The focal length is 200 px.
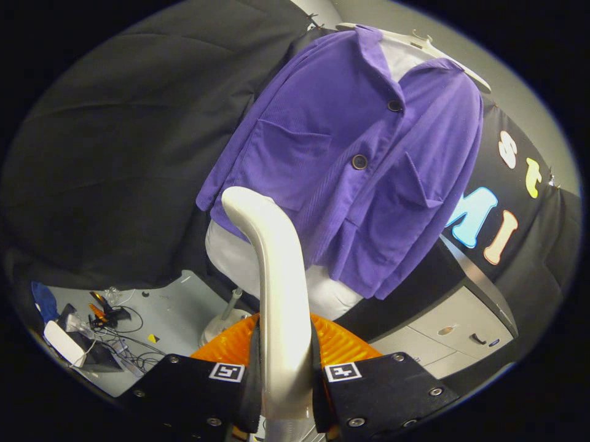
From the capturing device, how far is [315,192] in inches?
10.60

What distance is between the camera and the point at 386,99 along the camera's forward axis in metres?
0.215

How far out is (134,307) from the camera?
78.8cm

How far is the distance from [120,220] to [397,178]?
896 millimetres

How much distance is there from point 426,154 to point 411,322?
32.3cm

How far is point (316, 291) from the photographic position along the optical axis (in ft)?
1.008

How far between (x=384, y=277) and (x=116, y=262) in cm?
98.6

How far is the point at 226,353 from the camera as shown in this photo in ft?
0.251

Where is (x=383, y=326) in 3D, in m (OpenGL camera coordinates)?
(0.184, -0.242, -0.328)

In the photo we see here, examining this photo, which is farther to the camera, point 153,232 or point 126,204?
point 153,232

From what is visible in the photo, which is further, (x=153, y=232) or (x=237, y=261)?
(x=153, y=232)

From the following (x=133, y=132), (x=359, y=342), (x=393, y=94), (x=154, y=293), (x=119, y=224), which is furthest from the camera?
(x=154, y=293)

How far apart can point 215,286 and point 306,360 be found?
1.249 metres

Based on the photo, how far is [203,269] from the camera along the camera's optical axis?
3.665 ft

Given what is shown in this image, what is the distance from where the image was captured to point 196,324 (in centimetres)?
92.6

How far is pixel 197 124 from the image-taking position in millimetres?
645

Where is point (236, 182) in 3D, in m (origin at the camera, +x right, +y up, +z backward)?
(-0.092, 0.072, -0.305)
